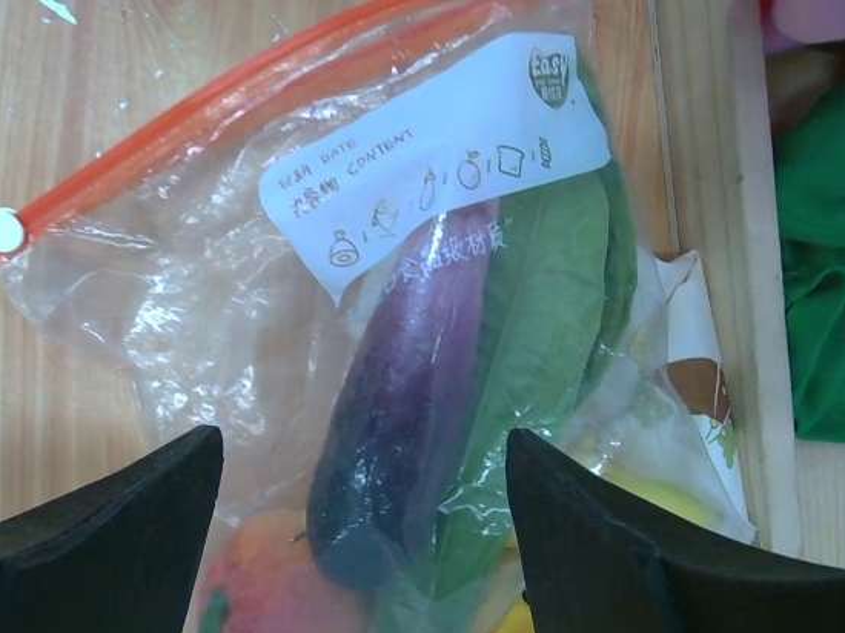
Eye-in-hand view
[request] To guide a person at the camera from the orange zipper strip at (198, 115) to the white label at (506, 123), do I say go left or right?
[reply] right
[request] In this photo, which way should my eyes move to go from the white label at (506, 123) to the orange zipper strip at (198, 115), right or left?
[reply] left
